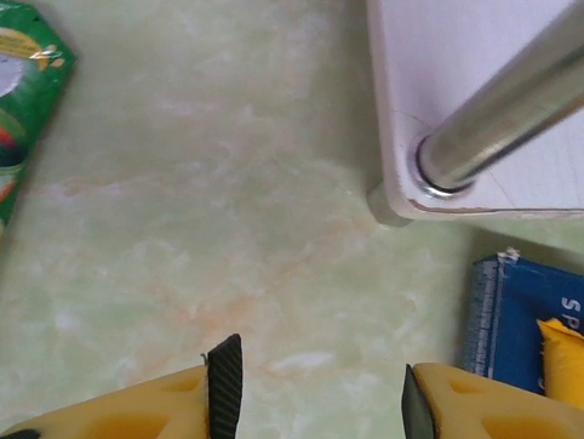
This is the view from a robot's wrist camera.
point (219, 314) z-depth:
8.9 inches.
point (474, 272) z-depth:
9.7 inches.
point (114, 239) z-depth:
9.0 inches.
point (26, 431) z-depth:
2.6 inches.
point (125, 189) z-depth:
9.3 inches.
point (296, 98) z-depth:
10.3 inches.
